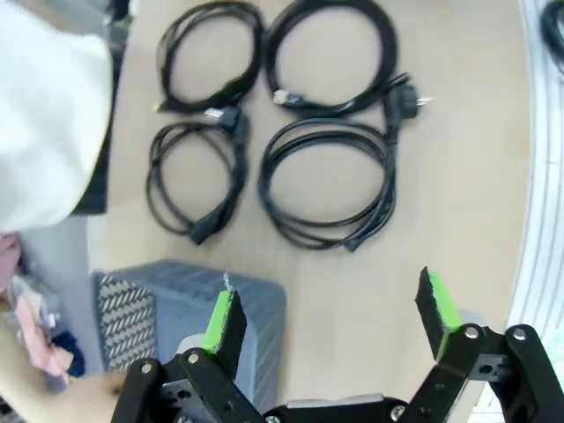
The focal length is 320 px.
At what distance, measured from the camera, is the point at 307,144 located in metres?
0.367

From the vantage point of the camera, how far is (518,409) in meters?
0.065

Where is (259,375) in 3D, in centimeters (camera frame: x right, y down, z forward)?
(-2.4, 16.4, 30.1)

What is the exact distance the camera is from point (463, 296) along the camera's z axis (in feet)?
1.077

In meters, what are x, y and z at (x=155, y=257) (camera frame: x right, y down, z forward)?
(-0.191, 0.062, 0.451)

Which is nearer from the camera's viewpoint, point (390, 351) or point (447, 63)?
point (447, 63)

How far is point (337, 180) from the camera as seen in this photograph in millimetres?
363

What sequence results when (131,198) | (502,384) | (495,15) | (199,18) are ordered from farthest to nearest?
(131,198) → (199,18) → (495,15) → (502,384)

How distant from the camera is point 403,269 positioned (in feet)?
1.142

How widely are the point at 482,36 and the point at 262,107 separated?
11.70 inches

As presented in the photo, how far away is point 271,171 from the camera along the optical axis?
383mm

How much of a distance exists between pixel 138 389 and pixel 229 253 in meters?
0.331

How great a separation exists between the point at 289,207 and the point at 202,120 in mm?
169

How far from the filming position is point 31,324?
1.670 meters

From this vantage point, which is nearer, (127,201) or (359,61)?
(359,61)

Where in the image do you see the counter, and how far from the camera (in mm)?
(467, 176), 318 mm

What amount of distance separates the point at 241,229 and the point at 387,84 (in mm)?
251

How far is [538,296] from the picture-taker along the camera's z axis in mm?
410
